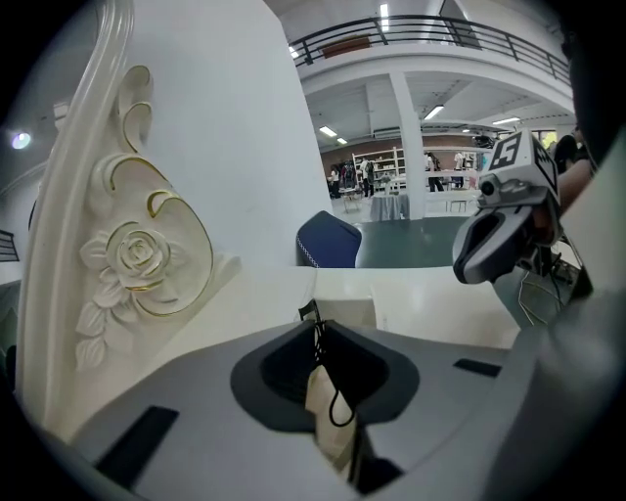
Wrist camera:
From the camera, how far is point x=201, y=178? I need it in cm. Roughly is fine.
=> 19 centimeters
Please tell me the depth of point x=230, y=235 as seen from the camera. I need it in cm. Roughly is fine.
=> 24 centimeters
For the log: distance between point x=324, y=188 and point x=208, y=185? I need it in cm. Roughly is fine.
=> 59 centimeters
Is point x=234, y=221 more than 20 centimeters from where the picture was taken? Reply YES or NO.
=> YES
